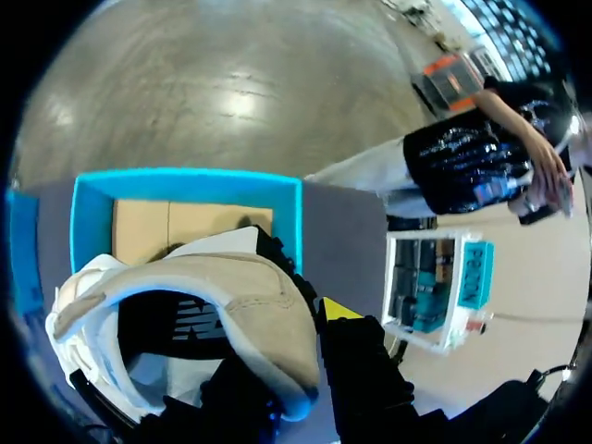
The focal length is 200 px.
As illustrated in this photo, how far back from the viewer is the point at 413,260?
3.997ft

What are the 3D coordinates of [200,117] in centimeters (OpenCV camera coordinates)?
(-72.8, -73.6, 100.9)

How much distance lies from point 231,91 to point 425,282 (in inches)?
76.02

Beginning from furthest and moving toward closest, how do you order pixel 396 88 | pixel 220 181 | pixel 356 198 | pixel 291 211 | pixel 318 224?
1. pixel 396 88
2. pixel 356 198
3. pixel 318 224
4. pixel 291 211
5. pixel 220 181

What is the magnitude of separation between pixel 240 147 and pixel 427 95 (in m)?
2.930

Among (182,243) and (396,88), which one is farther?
(396,88)

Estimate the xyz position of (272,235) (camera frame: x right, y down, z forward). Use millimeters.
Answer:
(-71, 16, 380)

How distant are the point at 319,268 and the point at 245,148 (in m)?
1.030

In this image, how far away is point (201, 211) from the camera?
1.075 feet

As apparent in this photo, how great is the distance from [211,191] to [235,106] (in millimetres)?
1214

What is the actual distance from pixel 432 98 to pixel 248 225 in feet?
10.992

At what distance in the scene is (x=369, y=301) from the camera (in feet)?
1.602

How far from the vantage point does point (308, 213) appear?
1.420 ft

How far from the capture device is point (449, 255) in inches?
37.89

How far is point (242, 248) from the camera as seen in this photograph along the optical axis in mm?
118

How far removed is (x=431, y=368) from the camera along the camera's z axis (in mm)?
1134

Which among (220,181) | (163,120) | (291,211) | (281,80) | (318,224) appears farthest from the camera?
(281,80)

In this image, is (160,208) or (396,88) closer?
(160,208)

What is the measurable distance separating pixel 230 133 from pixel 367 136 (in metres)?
1.177

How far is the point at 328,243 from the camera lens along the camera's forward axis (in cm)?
44.8

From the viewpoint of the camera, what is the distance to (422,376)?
1185mm

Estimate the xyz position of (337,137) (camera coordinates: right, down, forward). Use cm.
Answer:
(23.0, -72.7, 144.4)
